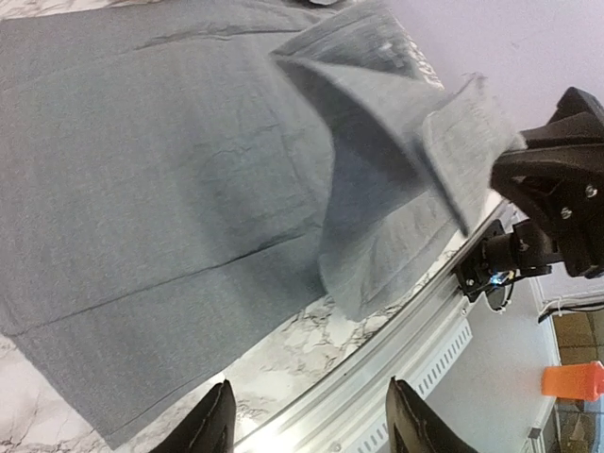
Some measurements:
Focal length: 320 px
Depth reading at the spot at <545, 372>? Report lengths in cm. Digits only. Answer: 56.5
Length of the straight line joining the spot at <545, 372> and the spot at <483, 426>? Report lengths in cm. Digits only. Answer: 30.7
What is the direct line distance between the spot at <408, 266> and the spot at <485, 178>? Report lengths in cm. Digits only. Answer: 28.2
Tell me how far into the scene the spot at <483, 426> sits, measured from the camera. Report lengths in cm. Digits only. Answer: 41.6
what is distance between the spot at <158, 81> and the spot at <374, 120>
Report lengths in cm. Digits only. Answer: 28.1
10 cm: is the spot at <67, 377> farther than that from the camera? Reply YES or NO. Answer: YES
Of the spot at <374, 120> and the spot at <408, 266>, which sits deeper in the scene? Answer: spot at <408, 266>
